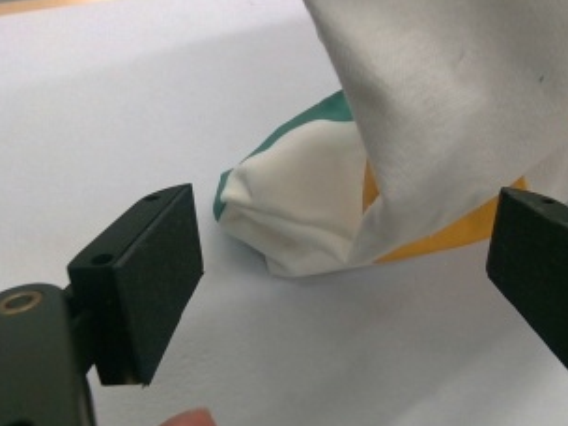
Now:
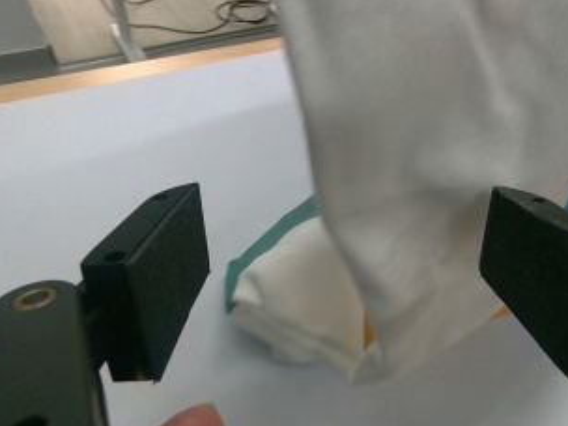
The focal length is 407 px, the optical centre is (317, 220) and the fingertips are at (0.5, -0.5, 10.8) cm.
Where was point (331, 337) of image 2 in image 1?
[325, 221]
